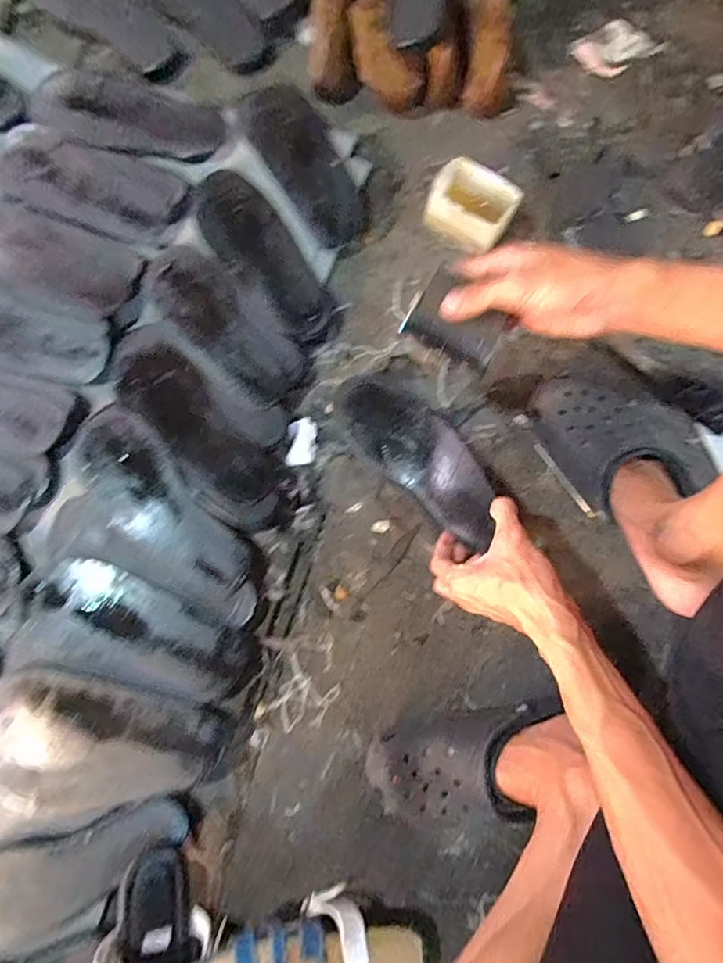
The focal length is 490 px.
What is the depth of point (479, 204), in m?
0.591
